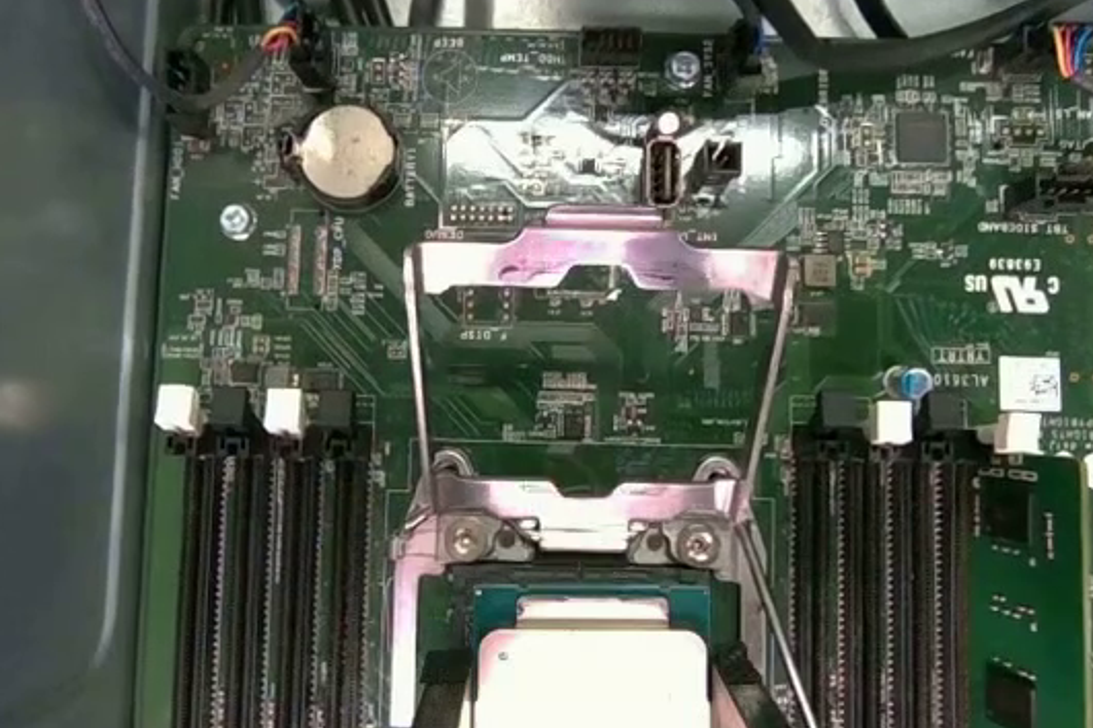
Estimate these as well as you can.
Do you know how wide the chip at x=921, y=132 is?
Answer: Approx. 0.5 inches.
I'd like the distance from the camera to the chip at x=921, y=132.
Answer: Approx. 6.9 inches.
